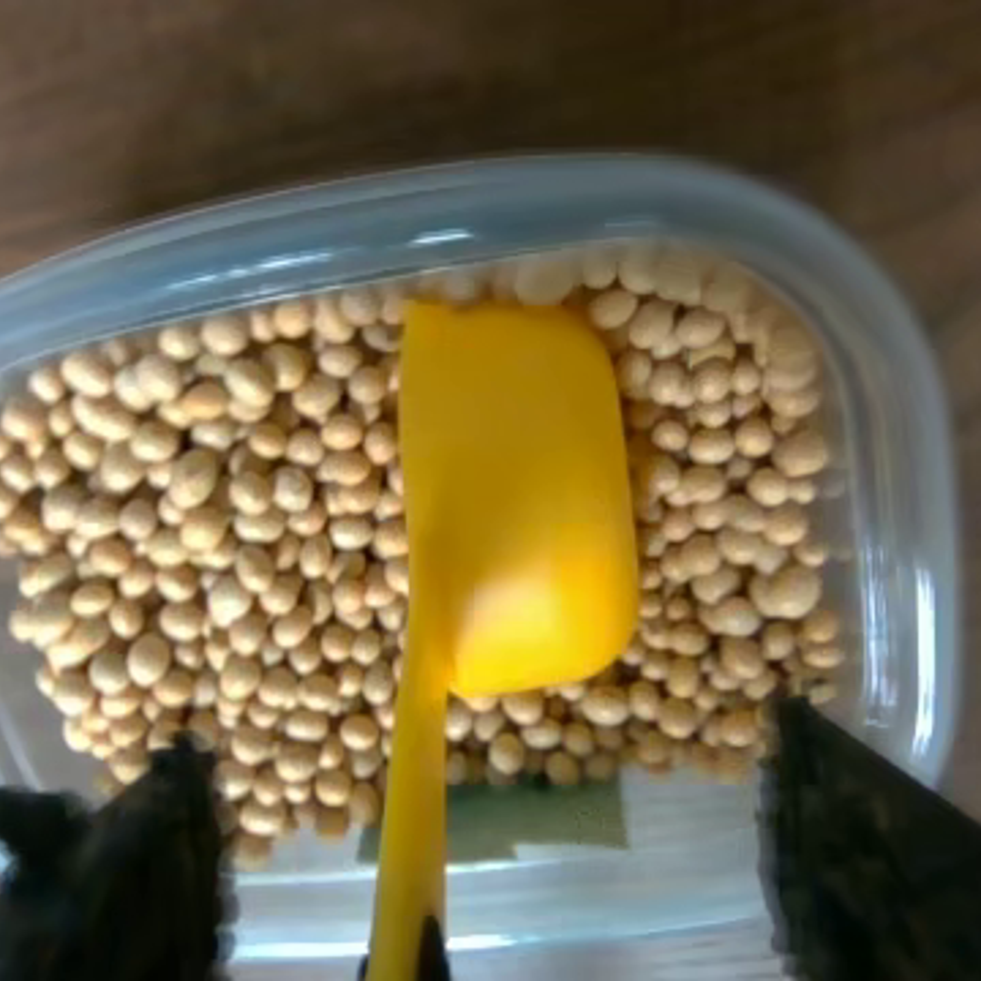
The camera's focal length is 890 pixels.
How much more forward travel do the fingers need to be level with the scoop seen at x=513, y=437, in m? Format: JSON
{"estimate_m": 0.046}

